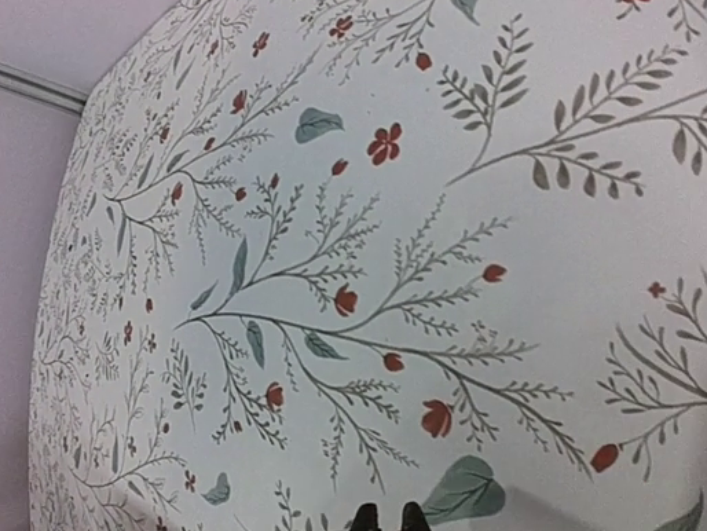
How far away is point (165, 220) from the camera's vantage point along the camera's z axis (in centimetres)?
29.3

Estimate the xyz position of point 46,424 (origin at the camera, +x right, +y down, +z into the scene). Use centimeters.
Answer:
(-37.3, 18.6, 46.0)

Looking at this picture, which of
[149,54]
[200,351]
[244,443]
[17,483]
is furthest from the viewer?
[17,483]

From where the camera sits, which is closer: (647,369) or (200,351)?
(647,369)

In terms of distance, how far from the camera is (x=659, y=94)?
0.107 metres

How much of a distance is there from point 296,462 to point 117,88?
0.500m

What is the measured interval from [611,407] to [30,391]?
705 mm

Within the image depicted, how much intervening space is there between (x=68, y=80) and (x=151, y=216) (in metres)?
0.475

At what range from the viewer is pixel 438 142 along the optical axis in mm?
157

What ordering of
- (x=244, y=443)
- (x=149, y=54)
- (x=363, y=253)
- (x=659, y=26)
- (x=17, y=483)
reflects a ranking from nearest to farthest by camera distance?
(x=659, y=26) → (x=363, y=253) → (x=244, y=443) → (x=149, y=54) → (x=17, y=483)

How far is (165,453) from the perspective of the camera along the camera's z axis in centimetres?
24.3

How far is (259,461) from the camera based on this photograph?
0.187 metres

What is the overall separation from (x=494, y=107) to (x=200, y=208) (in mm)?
180

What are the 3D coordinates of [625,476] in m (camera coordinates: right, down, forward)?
(0.068, 0.053, 0.096)

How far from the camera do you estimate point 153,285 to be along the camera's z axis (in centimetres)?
28.8

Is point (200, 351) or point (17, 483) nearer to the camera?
point (200, 351)

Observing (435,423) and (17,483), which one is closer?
(435,423)

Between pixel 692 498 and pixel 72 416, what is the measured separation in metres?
0.472

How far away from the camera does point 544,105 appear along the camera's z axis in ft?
0.433

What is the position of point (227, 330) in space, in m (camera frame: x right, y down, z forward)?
(-0.061, 0.031, 0.219)

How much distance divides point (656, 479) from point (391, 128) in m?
0.146

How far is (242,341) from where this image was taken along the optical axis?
0.685ft

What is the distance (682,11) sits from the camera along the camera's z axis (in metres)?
0.103
